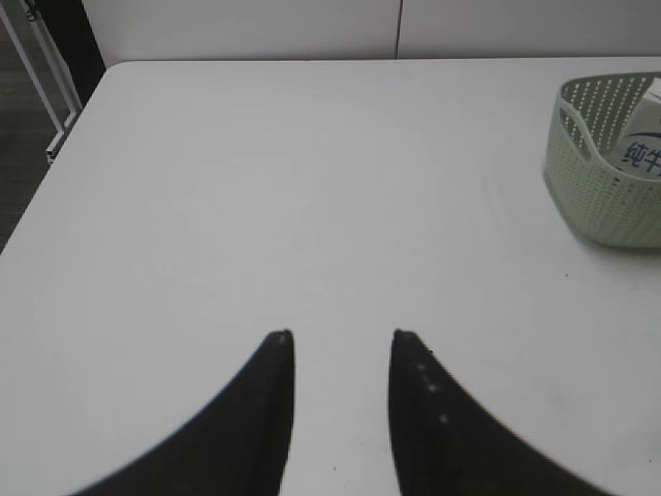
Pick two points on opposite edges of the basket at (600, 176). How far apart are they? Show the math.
Real span ~ 15.1 cm
Opposite edges: (602, 75), (602, 243)
Apparent span = 243 - 75 = 168 px
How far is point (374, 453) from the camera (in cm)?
32.0
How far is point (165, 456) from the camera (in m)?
0.069
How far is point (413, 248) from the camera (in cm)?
42.7
